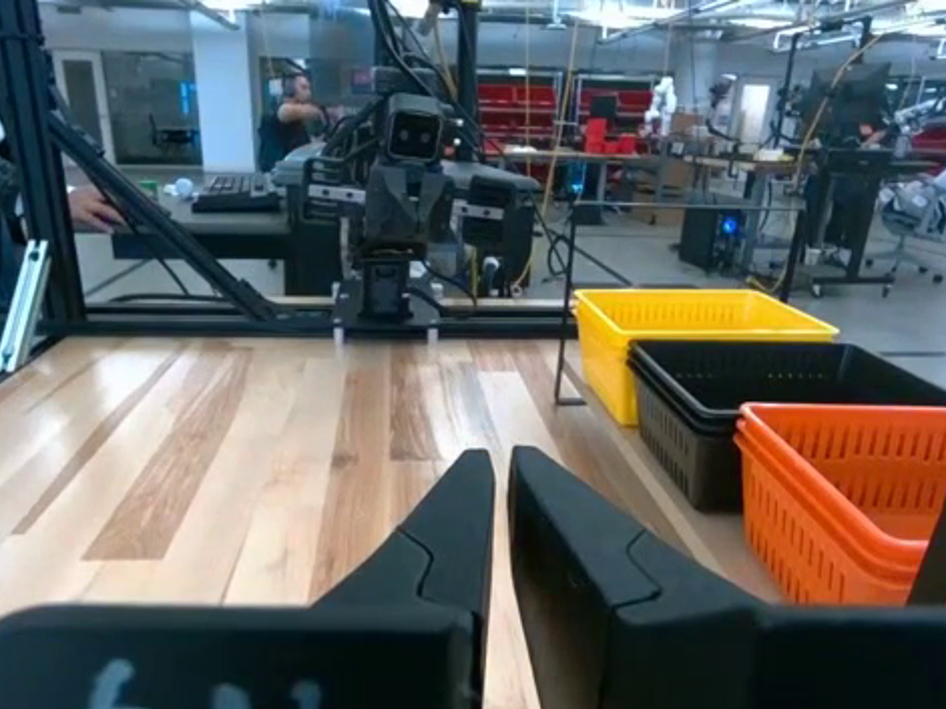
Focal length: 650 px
The Euclidean distance from the gripper fingertips to the black basket near (812, 370) is 43 centimetres.
From the end effector fingertips to the orange basket near (846, 464) it is 34 centimetres.
